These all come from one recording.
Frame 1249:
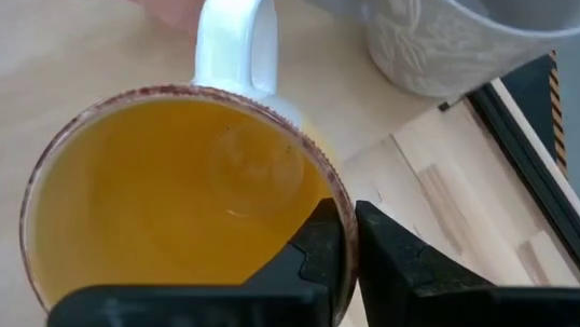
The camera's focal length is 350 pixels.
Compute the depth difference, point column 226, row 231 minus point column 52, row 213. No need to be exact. about 0.04 m
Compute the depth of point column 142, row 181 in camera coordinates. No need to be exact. about 0.13 m
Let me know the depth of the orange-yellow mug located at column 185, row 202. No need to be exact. about 0.14 m
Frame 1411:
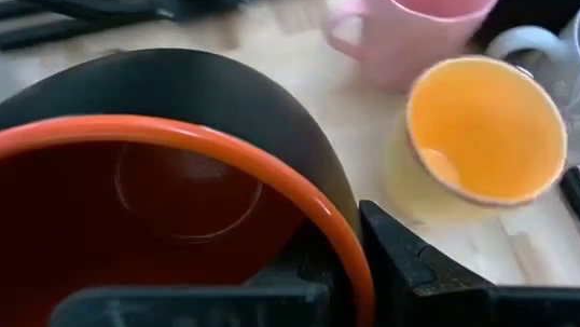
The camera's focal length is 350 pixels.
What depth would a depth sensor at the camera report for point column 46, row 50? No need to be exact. about 0.51 m
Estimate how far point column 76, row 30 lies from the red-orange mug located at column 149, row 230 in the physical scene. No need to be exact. about 0.49 m
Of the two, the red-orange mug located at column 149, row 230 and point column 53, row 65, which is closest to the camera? the red-orange mug located at column 149, row 230
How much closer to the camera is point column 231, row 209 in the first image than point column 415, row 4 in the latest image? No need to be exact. 0.16 m
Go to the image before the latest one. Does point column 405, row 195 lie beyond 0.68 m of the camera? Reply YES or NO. NO
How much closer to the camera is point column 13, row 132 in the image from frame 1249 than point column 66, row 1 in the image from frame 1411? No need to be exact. 0.24 m
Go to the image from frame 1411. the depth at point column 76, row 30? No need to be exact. about 0.51 m
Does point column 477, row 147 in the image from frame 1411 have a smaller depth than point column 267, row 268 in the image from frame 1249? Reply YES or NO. NO
